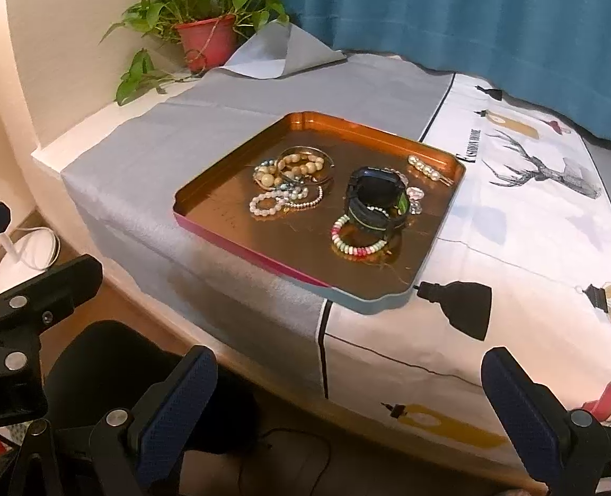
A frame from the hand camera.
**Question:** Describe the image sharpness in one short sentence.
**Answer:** The picture is somewhat soft and grainy, but the main objects are still recognisable.

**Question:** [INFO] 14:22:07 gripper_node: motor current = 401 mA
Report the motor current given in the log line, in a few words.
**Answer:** 401 mA

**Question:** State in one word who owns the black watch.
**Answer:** Unknown

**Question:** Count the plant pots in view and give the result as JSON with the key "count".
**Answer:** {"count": 1}

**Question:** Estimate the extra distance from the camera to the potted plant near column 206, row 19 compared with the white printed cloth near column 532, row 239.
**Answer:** 0.312 m

